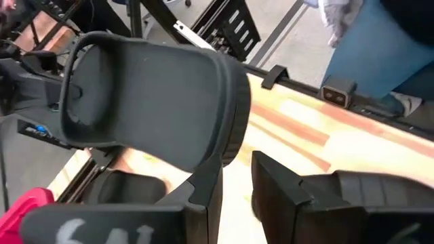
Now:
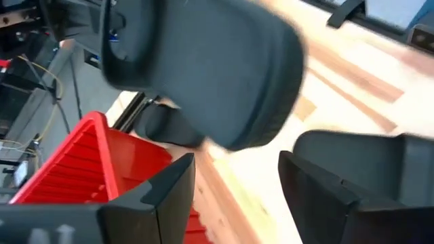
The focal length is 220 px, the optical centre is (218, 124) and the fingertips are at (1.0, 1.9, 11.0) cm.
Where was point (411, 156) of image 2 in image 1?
[345, 188]
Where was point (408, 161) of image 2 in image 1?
[344, 192]
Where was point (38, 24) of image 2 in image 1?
out of view
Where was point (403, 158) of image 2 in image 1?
[341, 190]
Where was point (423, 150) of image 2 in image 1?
[352, 182]
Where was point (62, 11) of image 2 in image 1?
[13, 87]
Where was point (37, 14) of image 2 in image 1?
out of view
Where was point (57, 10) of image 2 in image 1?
[9, 86]
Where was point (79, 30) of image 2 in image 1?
[31, 103]
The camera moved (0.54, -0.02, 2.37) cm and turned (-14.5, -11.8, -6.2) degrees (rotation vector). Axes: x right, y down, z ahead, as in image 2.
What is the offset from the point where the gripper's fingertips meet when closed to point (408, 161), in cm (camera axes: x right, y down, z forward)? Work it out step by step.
Same point in image 1: (344, 192)
Lens distortion: small, but there's too little parallax to triangulate reliably
Depth ≈ 24.0 cm
Right of the camera ≈ 21.0 cm
Down from the camera ≈ 4.1 cm
Offset = (right, down, depth) − fingertips = (21.0, 4.1, 24.0) − (1.0, 1.9, 11.0) = (20.0, 2.2, 13.0) cm
Is that point where the fingertips would close? no
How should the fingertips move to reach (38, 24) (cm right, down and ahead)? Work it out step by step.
Same point in image 1: out of view, so can't triangulate
Depth ≈ 22.2 cm
Right of the camera ≈ -18.4 cm
Down from the camera ≈ -10.3 cm
Offset = (right, down, depth) − fingertips = (-18.4, -10.3, 22.2) − (1.0, 1.9, 11.0) = (-19.4, -12.2, 11.2) cm
Is that point where the fingertips would close? no
